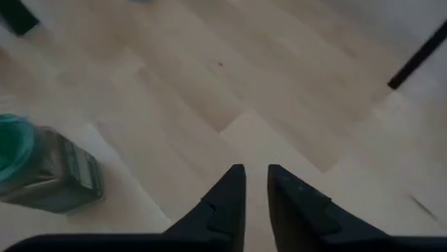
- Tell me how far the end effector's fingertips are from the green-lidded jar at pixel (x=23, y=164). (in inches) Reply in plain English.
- I'd put it at 5.5 in.
